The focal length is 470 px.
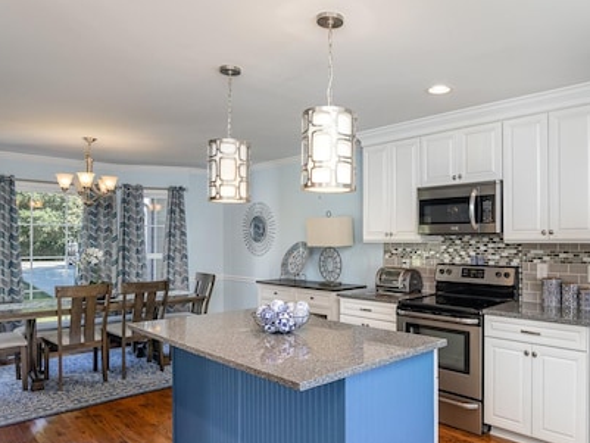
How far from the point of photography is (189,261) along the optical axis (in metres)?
7.34

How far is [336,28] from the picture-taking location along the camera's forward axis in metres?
2.32

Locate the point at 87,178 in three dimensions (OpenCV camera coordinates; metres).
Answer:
(-1.99, -0.41, 5.01)

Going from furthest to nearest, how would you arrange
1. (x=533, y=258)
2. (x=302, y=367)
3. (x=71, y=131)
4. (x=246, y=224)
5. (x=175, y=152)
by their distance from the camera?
(x=246, y=224) → (x=175, y=152) → (x=71, y=131) → (x=533, y=258) → (x=302, y=367)

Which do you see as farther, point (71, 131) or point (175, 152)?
point (175, 152)

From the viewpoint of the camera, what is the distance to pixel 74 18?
94.8 inches

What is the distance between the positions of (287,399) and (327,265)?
340 centimetres

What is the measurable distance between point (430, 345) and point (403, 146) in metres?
2.42

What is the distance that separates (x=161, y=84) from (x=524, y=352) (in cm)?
303

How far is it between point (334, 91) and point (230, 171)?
3.80 ft

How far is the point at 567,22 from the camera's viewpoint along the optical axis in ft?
6.92

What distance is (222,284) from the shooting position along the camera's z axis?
7542 millimetres

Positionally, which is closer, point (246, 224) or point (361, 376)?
point (361, 376)

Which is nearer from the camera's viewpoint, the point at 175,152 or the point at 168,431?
the point at 168,431

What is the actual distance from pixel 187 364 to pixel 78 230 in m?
4.57

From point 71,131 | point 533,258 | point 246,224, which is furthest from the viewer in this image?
point 246,224

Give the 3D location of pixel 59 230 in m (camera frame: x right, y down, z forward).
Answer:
(-3.00, 0.13, 6.66)

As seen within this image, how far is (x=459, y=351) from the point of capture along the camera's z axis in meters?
3.29

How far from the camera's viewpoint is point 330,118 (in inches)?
78.1

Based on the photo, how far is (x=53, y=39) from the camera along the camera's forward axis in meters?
2.67

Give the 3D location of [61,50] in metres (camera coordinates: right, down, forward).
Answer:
(-1.25, -0.92, 2.83)

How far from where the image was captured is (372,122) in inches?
165

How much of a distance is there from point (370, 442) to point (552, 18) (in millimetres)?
2065
